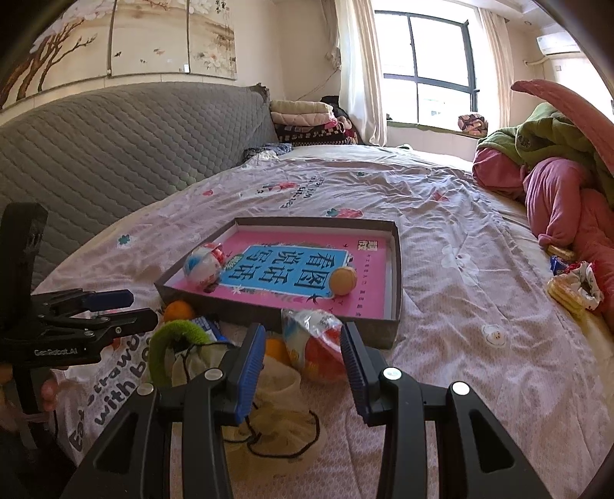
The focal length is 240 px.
Q1. Range to the spot at [396, 400]? Report lengths in inches.
A1. About 2.5 inches from the camera.

Q2. Guess how far the spot at [348, 307] is from the lens. Report lengths in inches.
A2. Its depth is about 9.7 inches.

Q3. how far between the spot at [184, 253] and the spot at [396, 400]
Report lengths in inches.
A3. It comes to 16.7 inches.

Q4. Where along the depth axis is the spot at [455, 254], counting from the camera? Report lengths in inches.
A4. It's 12.8 inches away.

Q5. does the spot at [116, 326] sit further than 2 inches away from the lens
A5. yes

Q6. How far is the spot at [116, 326] away from the spot at [421, 215]? Report lengths in inches.
A6. Around 20.7 inches, point to point.

Q7. How far into the scene is the spot at [421, 215], counting from the camera? Report lengths in inches.
A7. Looks like 17.7 inches.

